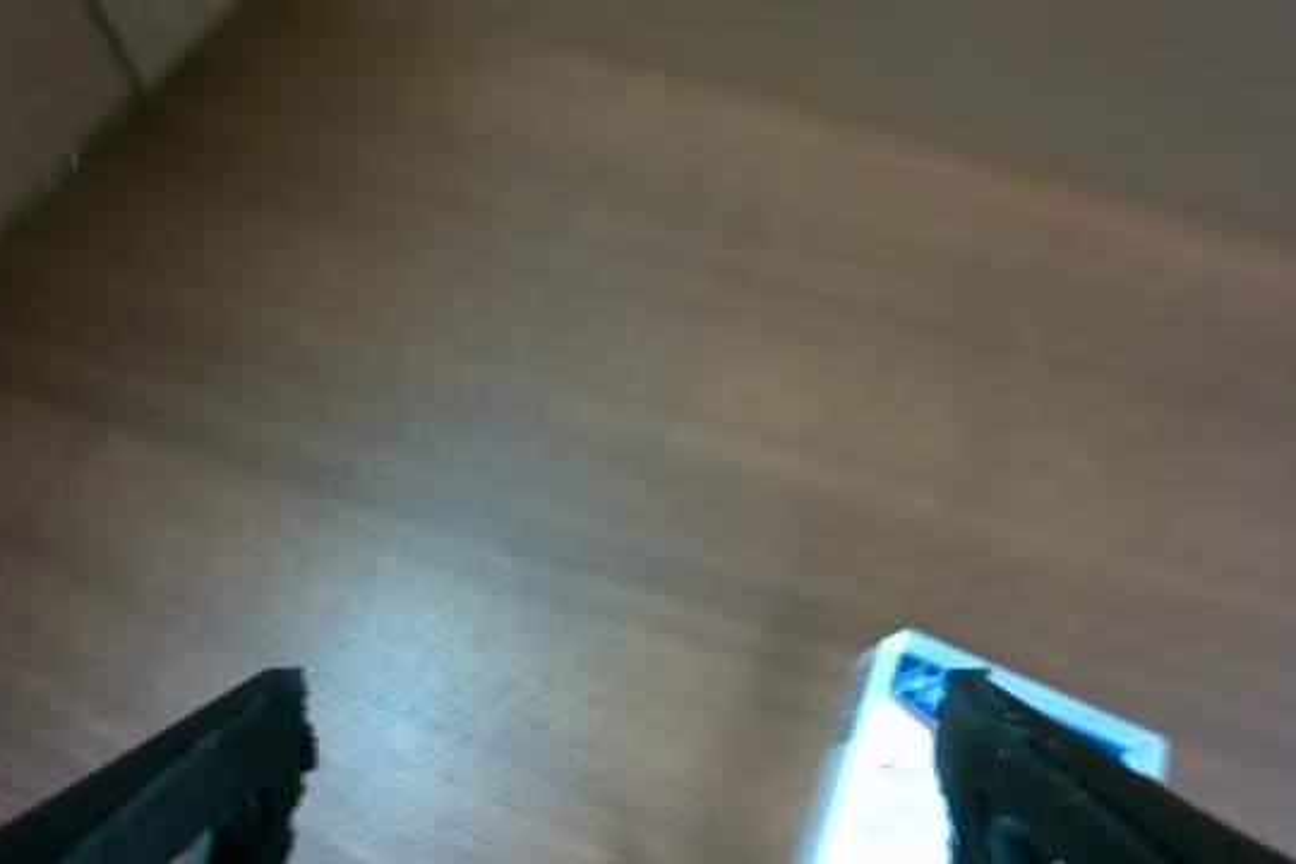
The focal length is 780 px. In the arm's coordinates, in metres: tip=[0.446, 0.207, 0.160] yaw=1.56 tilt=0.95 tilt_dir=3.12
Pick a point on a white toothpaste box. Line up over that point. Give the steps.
White toothpaste box: pixel (879, 805)
Spot straight below the gripper: (618, 795)
Error right in the image: about 0.071 m
Error up in the image: about -0.004 m
Image right, in the arm's axes = (cos(yaw), sin(yaw)) = (cos(1.56), sin(1.56)) = (0.011, 1.000)
Image up, in the arm's axes = (-sin(yaw), cos(yaw)) = (-1.000, 0.011)
Move = error right * image right + error up * image up = 0.071 * (0.011, 1.000) + (-0.004) * (-1.000, 0.011) = (0.005, 0.071) m
Goal = tip + move = (0.446, 0.207) + (0.005, 0.071) = (0.451, 0.278) m
Length of the move = sqrt(0.005^2 + 0.071^2) = 0.071 m
Lined up already (within 0.02 m)? 0.071 >= 0.02, so no
